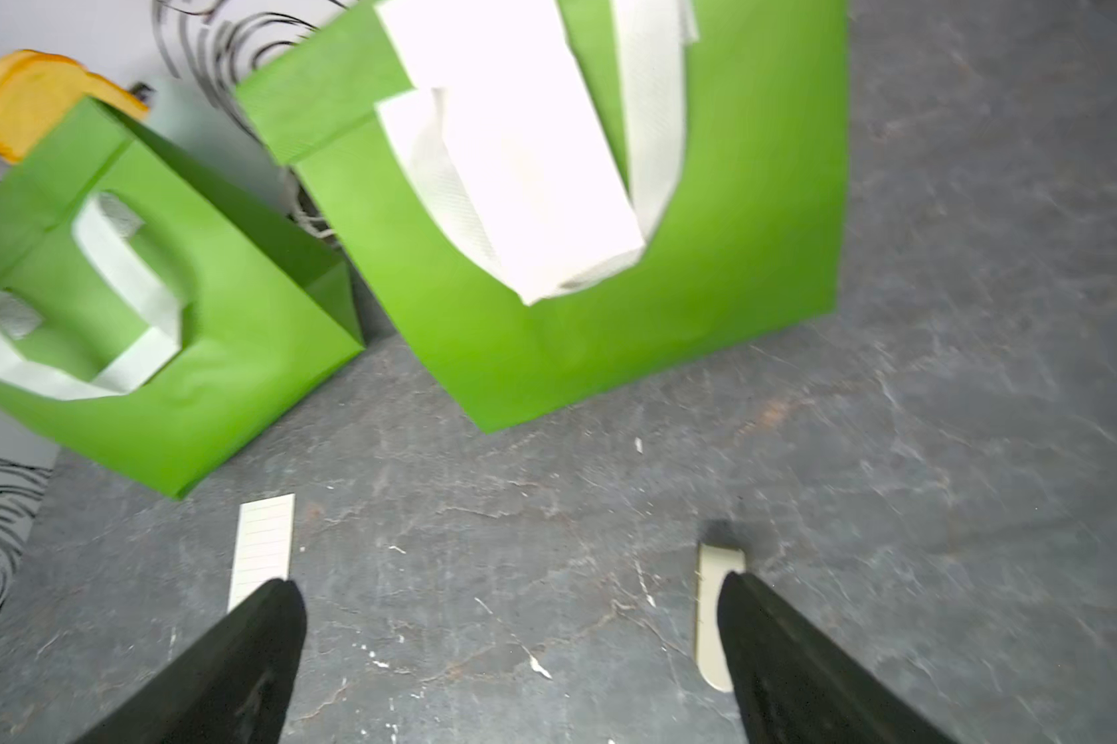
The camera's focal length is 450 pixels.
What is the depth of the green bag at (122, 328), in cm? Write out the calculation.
Physical size ≈ 23.8 cm
Opposite edges: (50, 437), (222, 180)
Size in the image = √((222 − 50)² + (437 − 180)²) = 309 px
Distance = focal length × physical size ÷ size in the image = 450 × 23.8 ÷ 309 = 34.7 cm
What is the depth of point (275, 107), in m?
0.197
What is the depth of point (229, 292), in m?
0.348
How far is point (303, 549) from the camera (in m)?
0.394
